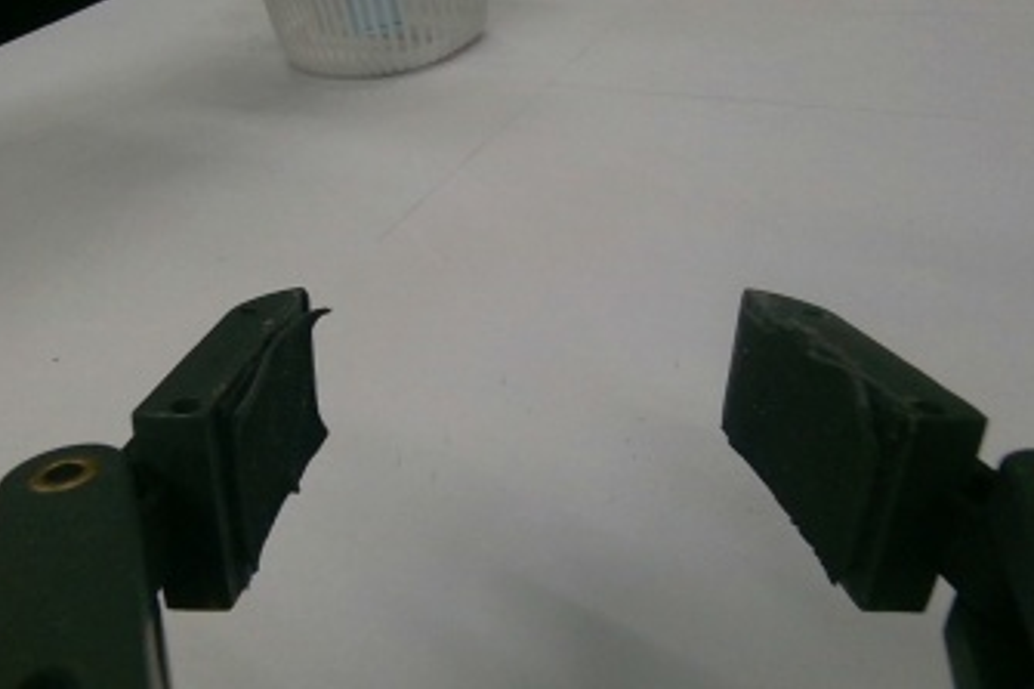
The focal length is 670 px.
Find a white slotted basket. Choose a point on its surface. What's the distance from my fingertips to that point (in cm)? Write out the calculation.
Where the fingertips would meet: pixel (520, 369), depth ≈ 11.2 cm
White slotted basket: pixel (375, 7), depth ≈ 33.0 cm
Forward = object depth - fingertip depth = 33.0 - 11.2 = 21.8 cm
Right of the fingertips ≈ -5.4 cm
Down from the fingertips ≈ -16.2 cm
Straight-line distance = √(forward² + right² + down²) = √(21.8² + (-5.4)² + (-16.2)²) = 27.7 cm
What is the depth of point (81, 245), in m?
0.274
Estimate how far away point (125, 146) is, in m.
0.345
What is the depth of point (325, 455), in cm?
17.4
